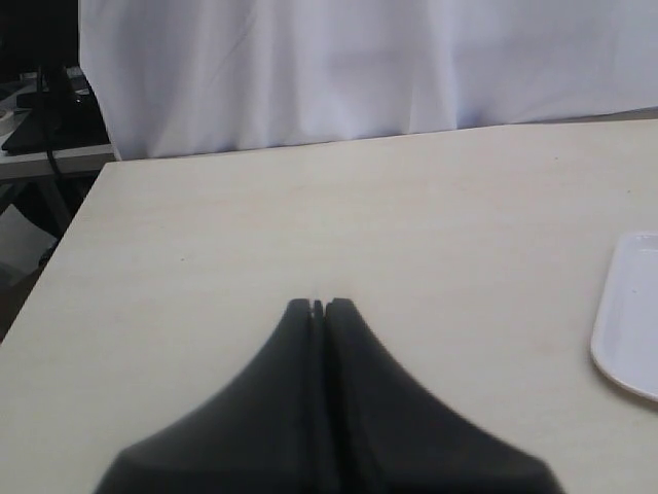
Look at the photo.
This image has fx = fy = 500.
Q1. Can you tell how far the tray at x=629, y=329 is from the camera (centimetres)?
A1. 35

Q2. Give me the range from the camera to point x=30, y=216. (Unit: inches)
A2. 36

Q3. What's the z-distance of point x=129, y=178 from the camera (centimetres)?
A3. 64

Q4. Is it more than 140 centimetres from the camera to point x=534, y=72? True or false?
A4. false

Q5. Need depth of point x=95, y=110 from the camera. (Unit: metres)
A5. 0.77

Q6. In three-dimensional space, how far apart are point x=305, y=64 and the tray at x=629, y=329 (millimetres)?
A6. 451

